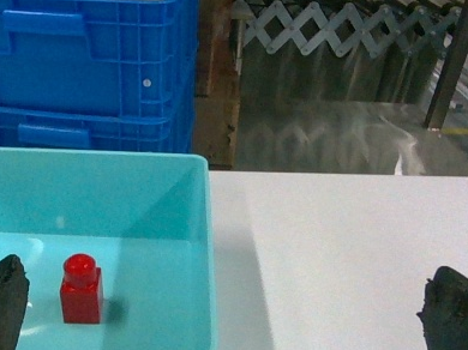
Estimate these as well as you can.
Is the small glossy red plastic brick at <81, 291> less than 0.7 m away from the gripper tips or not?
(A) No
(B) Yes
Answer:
B
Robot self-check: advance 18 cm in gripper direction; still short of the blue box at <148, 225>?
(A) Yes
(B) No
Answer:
A
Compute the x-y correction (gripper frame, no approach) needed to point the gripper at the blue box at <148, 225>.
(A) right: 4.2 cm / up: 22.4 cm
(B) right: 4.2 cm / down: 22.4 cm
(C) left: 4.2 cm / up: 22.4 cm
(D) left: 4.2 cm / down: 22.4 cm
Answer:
D
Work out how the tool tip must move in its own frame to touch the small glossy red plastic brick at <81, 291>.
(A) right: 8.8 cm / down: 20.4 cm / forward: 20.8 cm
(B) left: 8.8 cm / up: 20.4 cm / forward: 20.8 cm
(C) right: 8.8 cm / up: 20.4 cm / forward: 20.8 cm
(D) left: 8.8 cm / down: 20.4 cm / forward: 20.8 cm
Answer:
D
